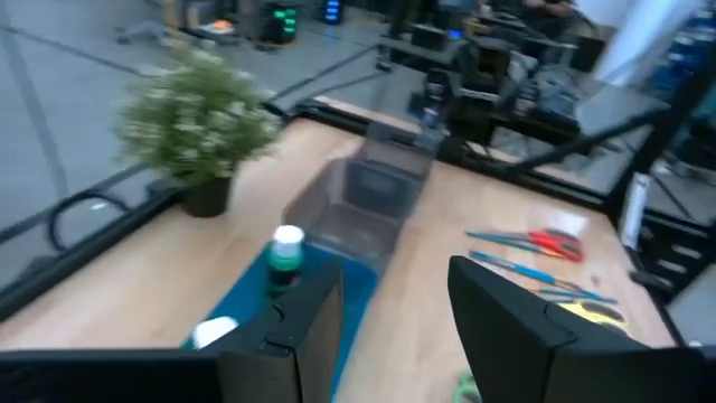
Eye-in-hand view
Along the direction of approach, how far does the white cap at (289, 235) lie ahead of the tips? Reply in plain English. 23.2 cm.
how much do we shift the wrist sideways to center the fingers on the white cap at (289, 235)
Reply in plain English. Roughly 8.2 cm left.
